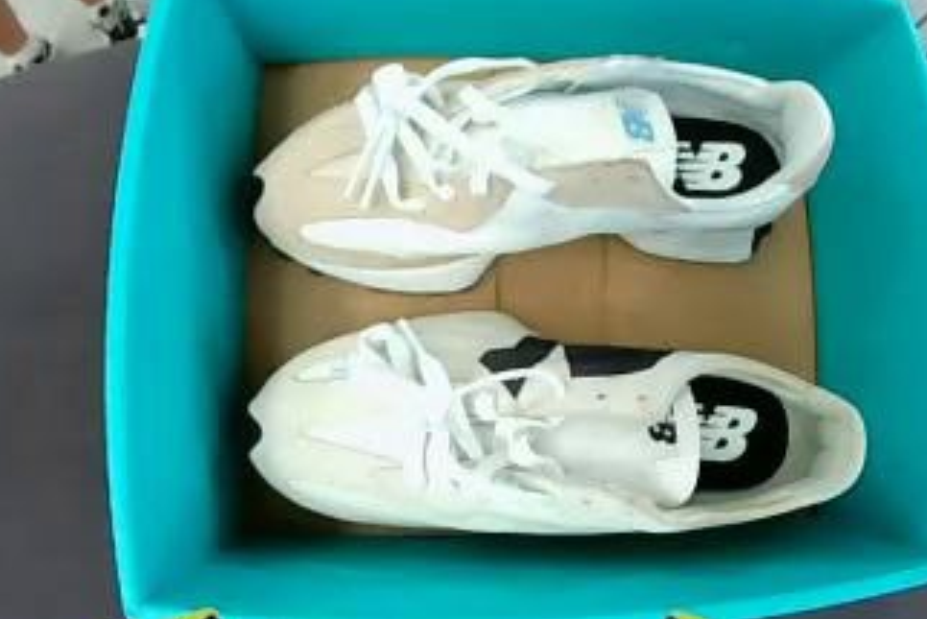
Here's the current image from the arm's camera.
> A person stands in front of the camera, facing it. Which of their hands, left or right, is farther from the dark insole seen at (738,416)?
right
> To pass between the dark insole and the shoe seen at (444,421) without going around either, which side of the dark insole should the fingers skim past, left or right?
left
